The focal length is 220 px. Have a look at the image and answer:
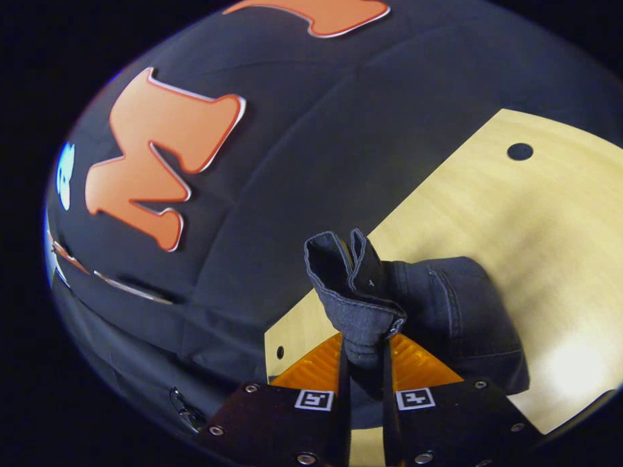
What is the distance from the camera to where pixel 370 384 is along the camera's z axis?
0.284ft

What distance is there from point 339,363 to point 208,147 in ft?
1.151

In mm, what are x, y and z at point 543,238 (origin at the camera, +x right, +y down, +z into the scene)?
(312, 3, 168)

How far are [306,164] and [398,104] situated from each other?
199mm

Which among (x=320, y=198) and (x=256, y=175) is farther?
(x=320, y=198)

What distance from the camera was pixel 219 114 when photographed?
258mm

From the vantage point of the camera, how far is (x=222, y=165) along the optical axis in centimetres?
32.0

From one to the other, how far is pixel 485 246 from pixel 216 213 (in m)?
0.467

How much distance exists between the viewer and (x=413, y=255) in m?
0.377

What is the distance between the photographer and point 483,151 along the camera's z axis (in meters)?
0.325

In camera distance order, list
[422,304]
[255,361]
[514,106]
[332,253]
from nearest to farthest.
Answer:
[332,253]
[422,304]
[514,106]
[255,361]

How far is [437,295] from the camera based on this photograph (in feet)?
0.512

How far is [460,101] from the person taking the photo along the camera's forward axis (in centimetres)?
28.0

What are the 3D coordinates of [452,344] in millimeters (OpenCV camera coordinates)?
(106, 102, 125)

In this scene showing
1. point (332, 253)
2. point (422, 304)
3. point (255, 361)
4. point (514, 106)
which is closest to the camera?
point (332, 253)

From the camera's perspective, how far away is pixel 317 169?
1.186ft

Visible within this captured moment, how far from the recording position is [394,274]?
0.187 metres

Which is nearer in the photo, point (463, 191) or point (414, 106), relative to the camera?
point (414, 106)

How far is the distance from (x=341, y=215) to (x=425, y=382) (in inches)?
15.87

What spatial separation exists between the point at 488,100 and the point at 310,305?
774 mm

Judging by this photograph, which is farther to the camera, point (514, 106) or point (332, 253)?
point (514, 106)

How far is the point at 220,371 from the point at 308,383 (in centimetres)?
103.1

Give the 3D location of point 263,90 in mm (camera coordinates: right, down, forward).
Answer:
(-86, -233, 248)
